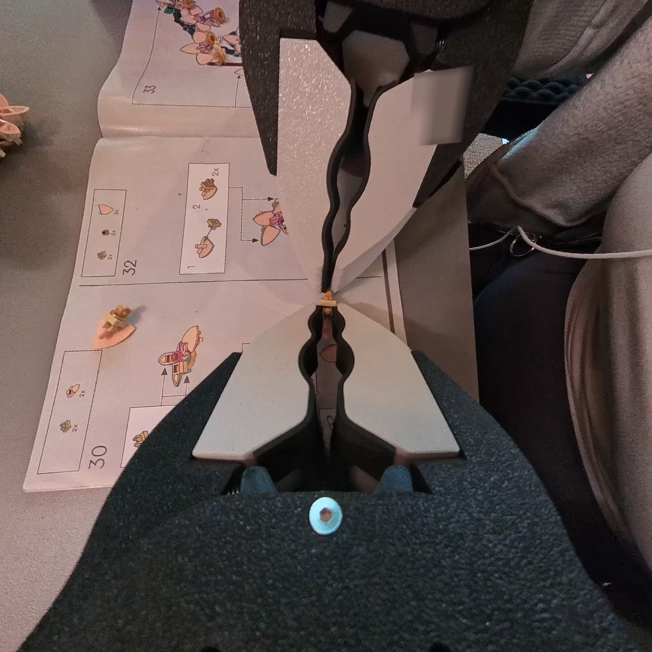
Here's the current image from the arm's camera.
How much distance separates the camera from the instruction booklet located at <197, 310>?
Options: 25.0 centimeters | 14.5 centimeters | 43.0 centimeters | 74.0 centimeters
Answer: 14.5 centimeters
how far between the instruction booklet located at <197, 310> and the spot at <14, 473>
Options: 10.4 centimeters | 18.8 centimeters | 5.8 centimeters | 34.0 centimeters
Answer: 10.4 centimeters
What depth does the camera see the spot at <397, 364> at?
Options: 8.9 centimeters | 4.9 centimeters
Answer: 8.9 centimeters
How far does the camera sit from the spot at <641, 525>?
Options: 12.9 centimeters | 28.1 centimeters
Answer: 12.9 centimeters
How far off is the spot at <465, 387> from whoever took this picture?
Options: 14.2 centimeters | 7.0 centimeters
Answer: 14.2 centimeters
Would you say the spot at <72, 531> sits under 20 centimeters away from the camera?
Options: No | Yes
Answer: Yes
